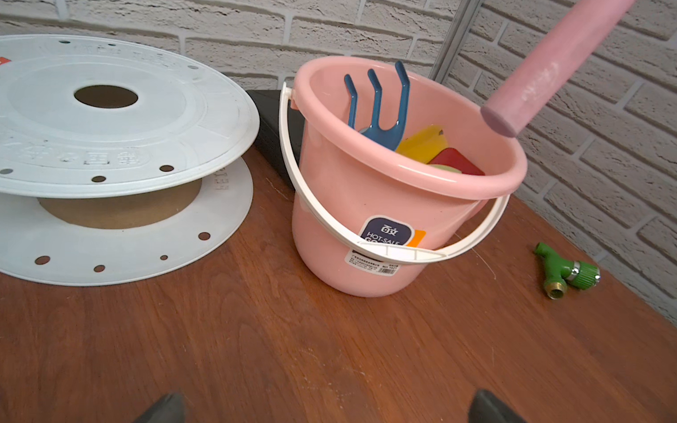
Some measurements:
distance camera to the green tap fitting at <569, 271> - 449 mm
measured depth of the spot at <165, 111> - 308 mm
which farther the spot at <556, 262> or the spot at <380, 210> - The spot at <556, 262>
